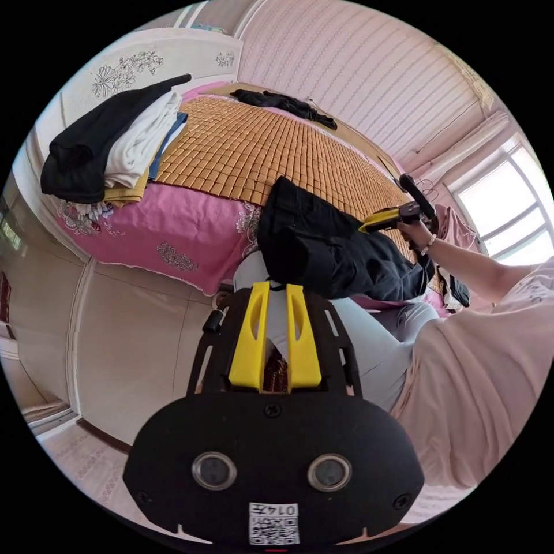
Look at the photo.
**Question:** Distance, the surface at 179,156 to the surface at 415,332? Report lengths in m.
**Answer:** about 0.967 meters

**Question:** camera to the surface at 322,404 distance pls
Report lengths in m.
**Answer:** about 0.047 meters

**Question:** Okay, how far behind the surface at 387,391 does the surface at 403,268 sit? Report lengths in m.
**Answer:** about 0.312 meters

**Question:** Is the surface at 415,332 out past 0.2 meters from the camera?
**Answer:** yes

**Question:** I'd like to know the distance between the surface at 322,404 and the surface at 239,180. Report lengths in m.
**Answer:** about 0.467 meters

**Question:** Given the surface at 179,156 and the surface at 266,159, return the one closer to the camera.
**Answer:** the surface at 179,156

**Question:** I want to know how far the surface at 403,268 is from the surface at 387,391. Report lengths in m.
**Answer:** about 0.480 meters

